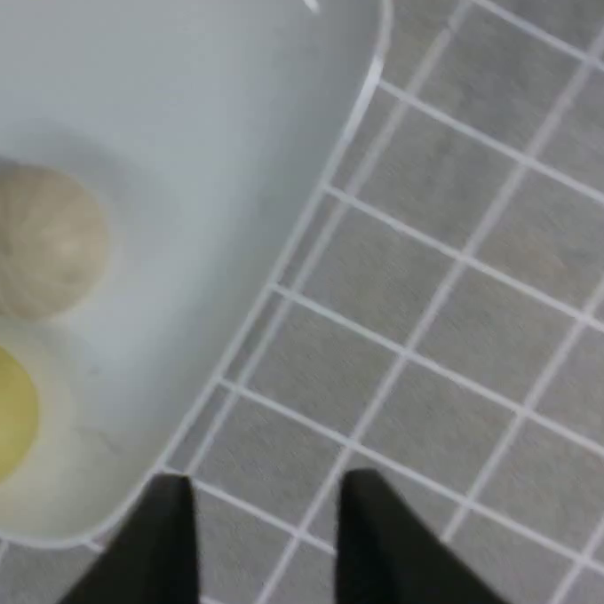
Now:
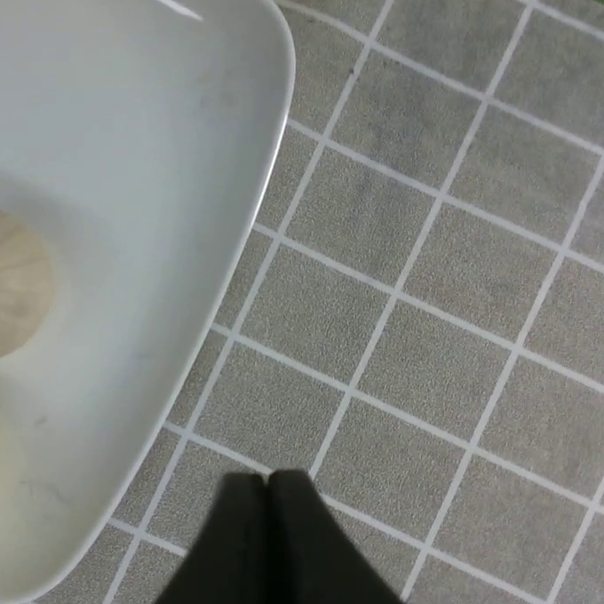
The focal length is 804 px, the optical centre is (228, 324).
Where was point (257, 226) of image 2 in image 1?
[326, 189]
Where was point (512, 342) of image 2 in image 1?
[580, 311]
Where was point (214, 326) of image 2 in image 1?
[273, 287]
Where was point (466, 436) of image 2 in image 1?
[520, 400]
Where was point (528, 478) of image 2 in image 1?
[582, 448]
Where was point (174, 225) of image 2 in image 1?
[234, 179]
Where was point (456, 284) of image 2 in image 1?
[526, 249]
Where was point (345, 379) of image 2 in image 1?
[402, 341]
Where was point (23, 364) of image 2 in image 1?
[78, 318]
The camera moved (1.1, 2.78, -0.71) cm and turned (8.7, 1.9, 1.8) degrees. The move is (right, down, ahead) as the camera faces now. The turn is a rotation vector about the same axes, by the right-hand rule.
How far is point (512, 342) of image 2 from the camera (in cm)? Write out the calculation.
Same point in image 1: (580, 311)
Lens distortion: small
Without the rotation = (580, 311) rotated by (-8.7, -1.9, -1.8) degrees = (553, 422)
Parallax in y = 422 - 342 = 80 px
Pixels from centre = 422 - 324 = 98 px
Depth = (focal length * move down - pixels from centre * move ahead) / parallax = (804 * 2.78 - 98 * (-0.71)) / 80 = (2235.12 - (-69.58)) / 80 = 2304.7 / 80 = 28.8 cm
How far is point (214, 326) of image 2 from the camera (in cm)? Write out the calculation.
Same point in image 1: (273, 287)
Lens distortion: small
Without the rotation = (273, 287) rotated by (-8.7, -1.9, -1.8) degrees = (247, 408)
Parallax in y = 408 - 326 = 82 px
Pixels from centre = 408 - 324 = 84 px
Depth = (focal length * move down - pixels from centre * move ahead) / parallax = (804 * 2.78 - 84 * (-0.71)) / 82 = (2235.12 - (-59.64)) / 82 = 2294.76 / 82 = 28.0 cm
